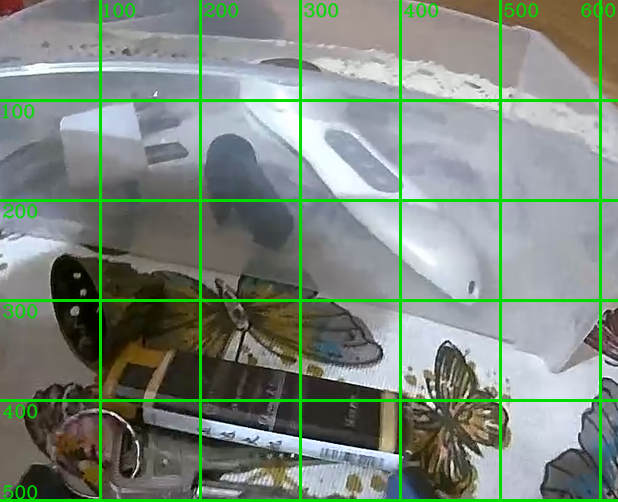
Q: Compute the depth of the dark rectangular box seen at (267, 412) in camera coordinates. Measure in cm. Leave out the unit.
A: 11.4
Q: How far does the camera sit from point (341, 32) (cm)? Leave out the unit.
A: 25.5
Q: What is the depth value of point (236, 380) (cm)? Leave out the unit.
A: 12.1
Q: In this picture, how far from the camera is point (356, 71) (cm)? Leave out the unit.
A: 31.2
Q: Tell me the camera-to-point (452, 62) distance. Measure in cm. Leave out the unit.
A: 25.1
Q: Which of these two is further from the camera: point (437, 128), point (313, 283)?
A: point (313, 283)
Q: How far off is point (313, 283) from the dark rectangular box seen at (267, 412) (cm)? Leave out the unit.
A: 5.5
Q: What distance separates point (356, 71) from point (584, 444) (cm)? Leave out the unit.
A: 25.9
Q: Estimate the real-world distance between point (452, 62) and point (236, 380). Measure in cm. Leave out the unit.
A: 21.5
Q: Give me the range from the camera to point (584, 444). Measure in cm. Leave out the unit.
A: 12.8
